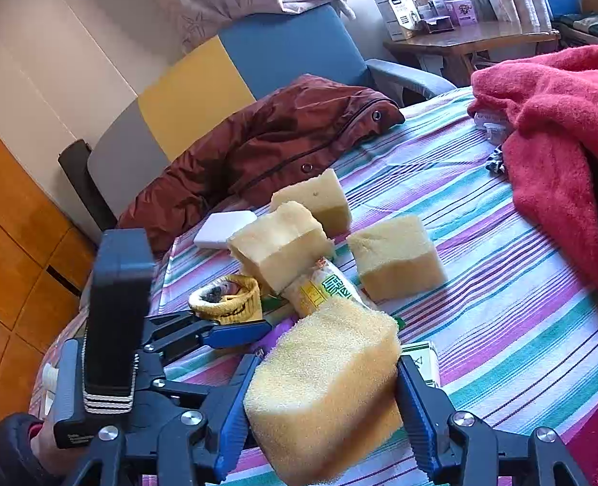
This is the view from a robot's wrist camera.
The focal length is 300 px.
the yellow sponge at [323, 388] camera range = 8.5 centimetres
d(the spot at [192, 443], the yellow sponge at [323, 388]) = 4.5 centimetres
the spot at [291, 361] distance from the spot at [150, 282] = 6.4 centimetres
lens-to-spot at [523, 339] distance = 14.0 centimetres
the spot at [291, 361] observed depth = 10.0 centimetres
